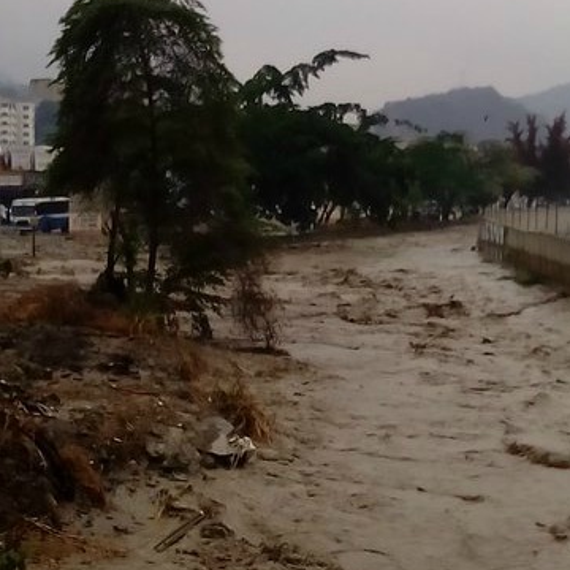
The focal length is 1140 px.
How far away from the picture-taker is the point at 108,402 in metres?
9.38

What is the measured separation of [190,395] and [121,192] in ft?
18.8

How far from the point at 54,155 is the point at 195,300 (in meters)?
2.82

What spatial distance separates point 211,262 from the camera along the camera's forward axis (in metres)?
15.8

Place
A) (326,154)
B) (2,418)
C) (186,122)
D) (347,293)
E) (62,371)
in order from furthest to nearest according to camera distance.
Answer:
(326,154) → (347,293) → (186,122) → (62,371) → (2,418)

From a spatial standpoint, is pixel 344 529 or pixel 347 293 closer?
pixel 344 529

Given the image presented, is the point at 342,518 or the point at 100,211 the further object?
the point at 100,211

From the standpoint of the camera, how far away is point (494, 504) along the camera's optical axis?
857cm

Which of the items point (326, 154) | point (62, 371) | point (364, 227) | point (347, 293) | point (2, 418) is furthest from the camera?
point (364, 227)

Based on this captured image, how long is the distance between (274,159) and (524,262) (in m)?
17.7

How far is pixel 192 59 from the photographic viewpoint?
15.6 m

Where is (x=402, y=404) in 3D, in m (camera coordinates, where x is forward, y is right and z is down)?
(12.80, 1.33, 1.34)

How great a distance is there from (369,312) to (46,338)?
11974mm

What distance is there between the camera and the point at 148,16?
15.2 metres

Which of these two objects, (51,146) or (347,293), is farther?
(347,293)

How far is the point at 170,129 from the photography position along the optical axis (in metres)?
15.4

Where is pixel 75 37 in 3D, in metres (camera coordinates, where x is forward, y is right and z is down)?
(15.45, -2.79, -3.30)

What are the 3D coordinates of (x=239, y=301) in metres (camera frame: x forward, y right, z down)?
(16.24, -0.64, 0.24)

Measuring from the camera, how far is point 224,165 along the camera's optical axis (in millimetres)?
15607

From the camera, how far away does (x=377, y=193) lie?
51.0m

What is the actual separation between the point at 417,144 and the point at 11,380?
61.5 m

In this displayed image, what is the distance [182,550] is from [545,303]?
1860 centimetres

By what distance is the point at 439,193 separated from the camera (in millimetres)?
72617
